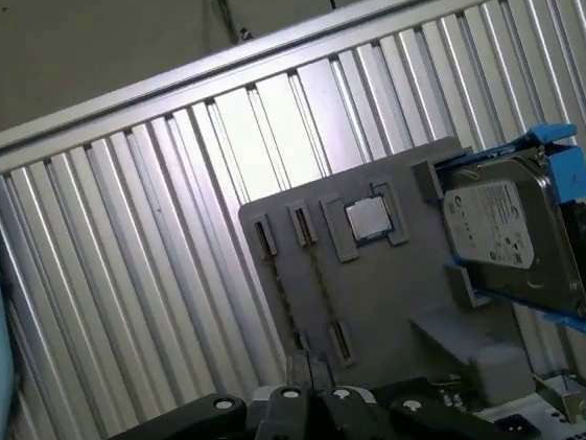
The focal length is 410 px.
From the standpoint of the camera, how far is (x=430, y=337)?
1.046ft

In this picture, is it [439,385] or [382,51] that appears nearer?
[439,385]

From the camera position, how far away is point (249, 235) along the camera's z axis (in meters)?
0.36

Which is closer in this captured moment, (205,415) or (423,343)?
(205,415)

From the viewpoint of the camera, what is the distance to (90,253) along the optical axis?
0.37 metres

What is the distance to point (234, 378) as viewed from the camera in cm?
37.2

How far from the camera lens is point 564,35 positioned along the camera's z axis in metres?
0.38

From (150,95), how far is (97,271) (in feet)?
0.55

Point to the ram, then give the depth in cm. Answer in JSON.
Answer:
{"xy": [289, 299], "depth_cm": 36.6}

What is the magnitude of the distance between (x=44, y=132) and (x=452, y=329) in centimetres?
38.4

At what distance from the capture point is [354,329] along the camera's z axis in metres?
0.37

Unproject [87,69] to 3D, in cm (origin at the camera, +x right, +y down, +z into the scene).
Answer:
(-51.1, -37.3, 101.3)

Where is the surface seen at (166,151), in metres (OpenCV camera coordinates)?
(-0.114, -0.062, 0.370)

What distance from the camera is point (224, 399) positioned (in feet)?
0.34

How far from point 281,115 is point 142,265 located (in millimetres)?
186

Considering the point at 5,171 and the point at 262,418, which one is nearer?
the point at 262,418

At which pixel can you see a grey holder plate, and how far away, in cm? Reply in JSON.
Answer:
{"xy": [402, 295], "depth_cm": 37.0}

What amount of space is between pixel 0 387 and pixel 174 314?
0.520 feet

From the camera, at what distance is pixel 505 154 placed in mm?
256
